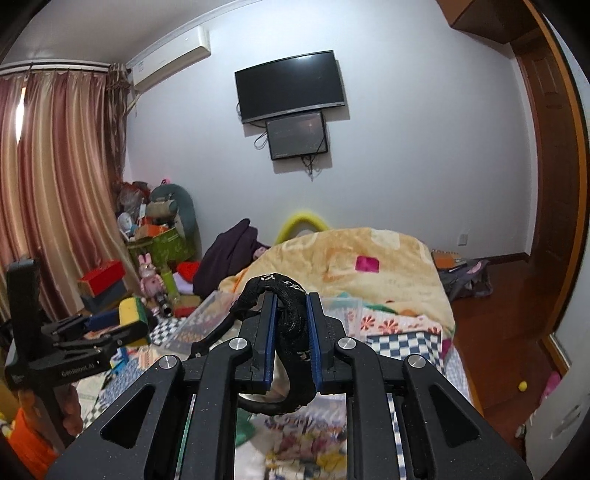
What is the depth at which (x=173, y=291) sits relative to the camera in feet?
3.550

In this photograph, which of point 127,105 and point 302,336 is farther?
point 127,105

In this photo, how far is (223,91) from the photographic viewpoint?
1440mm

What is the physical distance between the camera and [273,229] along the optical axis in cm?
177.1

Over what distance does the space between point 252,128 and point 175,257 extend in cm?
114.8

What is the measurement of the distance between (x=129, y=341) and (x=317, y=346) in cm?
19.2

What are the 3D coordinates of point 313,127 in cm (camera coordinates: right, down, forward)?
(16.6, -76.9, 136.0)

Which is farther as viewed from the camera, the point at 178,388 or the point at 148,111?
the point at 148,111

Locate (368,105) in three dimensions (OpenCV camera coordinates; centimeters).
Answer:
(54.7, -95.0, 127.8)

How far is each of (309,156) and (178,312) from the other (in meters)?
1.272

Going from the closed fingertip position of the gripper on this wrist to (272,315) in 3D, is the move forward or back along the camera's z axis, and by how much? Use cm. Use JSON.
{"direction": "back", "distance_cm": 3.0}

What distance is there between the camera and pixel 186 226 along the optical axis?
172.3 centimetres

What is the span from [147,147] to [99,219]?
2.733 feet

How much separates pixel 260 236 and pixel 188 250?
25.09 inches

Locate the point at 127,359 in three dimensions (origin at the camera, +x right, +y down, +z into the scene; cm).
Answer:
(-32.8, 23.1, 33.3)

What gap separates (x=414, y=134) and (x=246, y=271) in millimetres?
1405

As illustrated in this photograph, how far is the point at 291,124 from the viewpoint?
1382 mm

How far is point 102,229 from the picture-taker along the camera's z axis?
4.648ft

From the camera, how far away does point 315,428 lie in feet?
0.657

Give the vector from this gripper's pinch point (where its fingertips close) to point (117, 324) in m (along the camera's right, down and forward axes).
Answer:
(-0.209, 0.060, 0.077)

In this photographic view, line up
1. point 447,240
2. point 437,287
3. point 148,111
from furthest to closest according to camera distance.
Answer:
point 148,111 > point 447,240 > point 437,287

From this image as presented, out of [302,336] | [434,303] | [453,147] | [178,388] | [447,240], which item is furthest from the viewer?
[447,240]

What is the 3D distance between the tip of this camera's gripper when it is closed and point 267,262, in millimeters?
804

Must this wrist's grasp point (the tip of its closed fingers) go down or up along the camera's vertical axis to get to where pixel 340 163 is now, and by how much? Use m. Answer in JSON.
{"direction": "up", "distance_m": 0.597}

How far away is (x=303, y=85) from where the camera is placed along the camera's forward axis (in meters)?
1.259

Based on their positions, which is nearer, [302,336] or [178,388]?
[178,388]

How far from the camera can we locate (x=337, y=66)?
121.1 cm
